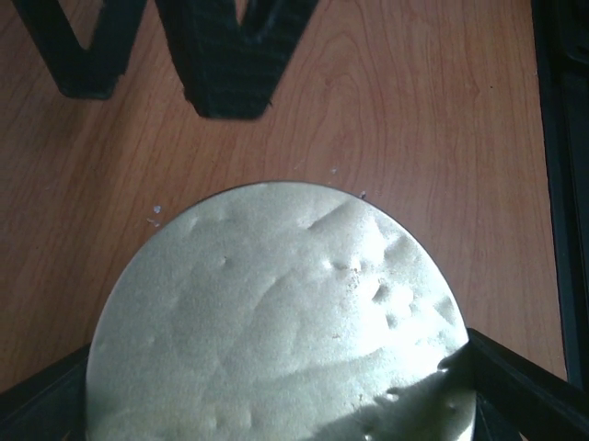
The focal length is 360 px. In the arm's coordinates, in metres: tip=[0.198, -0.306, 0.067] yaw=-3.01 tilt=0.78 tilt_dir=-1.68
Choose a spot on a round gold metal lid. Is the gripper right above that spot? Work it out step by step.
Round gold metal lid: at (282, 312)
Where the gripper would land: (293, 351)
Offset right in the image ≈ -0.007 m
Offset up in the image ≈ 0.008 m
Image right, in the arm's axes = (cos(yaw), sin(yaw)) = (cos(-3.01), sin(-3.01)) = (-0.991, -0.131)
Image up, in the arm's axes = (-sin(yaw), cos(yaw)) = (0.131, -0.991)
Move = offset right · image right + offset up · image up = -0.007 · (-0.991, -0.131) + 0.008 · (0.131, -0.991) = (0.008, -0.007) m
Goal = tip + move = (0.198, -0.306) + (0.008, -0.007) = (0.206, -0.313) m
Distance to move = √(0.008² + (-0.007)²) = 0.011 m
Lined up (within 0.02 m)? 0.011 < 0.02, so yes
